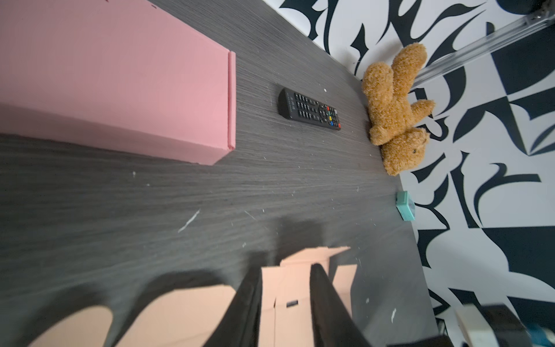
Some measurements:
**Question:** How far must you still advance to be level with the cardboard at x=178, y=321?
**Answer:** approx. 2.4 cm

**Question:** How far ahead, along the approach direction, is the black remote from the gripper fingers?
**Answer:** approx. 23.6 cm

**Question:** In which direction and by how much should the end effector translate sideways to align with the black remote?
**Answer:** right by 2.4 cm

**Question:** What is the two-direction offset between the gripper axis and the cardboard at x=178, y=321?
**Answer:** left by 8.2 cm; down by 8.1 cm

